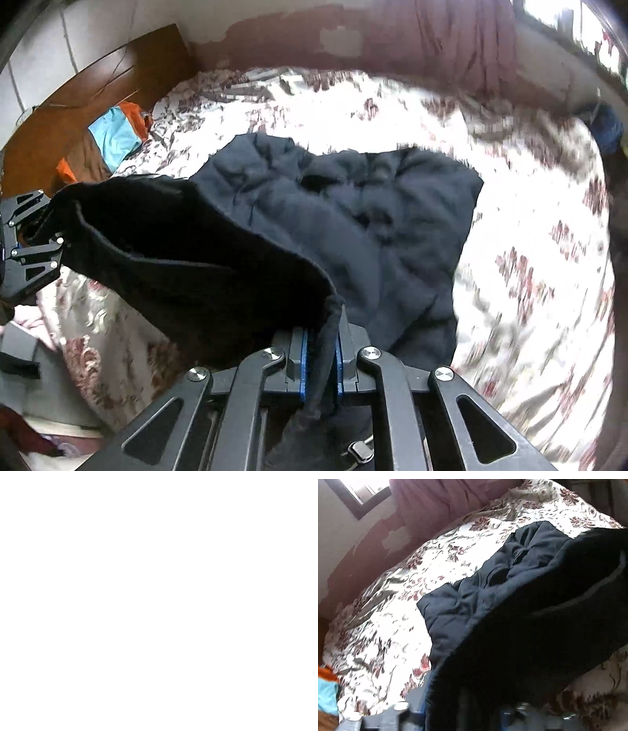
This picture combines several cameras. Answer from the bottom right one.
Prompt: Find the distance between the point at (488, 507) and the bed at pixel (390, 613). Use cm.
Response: 93.5 cm.

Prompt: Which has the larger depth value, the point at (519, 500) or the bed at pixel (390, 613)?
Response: The point at (519, 500).

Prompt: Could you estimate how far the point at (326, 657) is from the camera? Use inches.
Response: 27.5 in.

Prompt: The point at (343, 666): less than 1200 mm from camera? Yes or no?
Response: Yes.

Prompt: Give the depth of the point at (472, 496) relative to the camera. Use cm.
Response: 99.7 cm.

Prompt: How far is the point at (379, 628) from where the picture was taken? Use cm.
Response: 53.1 cm.

